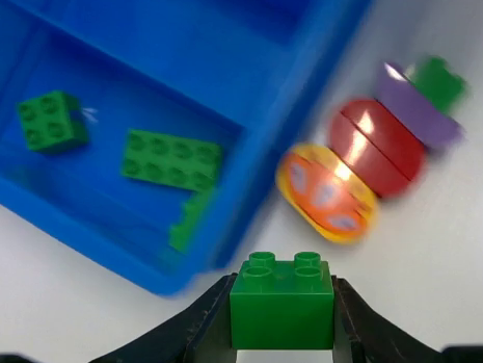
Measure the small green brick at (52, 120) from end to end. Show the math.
True size ≈ 3.6 cm
Edge pixels: (45, 95), (61, 152)
Size in the image = √((61 − 45)² + (152 − 95)²) = 59 px
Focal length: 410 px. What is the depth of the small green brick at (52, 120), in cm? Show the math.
Distance = focal length × true size ÷ size in the image = 410 × 3.6 ÷ 59 = 25.0 cm
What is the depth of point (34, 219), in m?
0.194
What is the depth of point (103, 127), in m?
0.272
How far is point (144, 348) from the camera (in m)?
0.082
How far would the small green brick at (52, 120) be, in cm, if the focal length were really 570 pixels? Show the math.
Distance = focal length × true size ÷ size in the image = 570 × 3.6 ÷ 59 = 34.8 cm
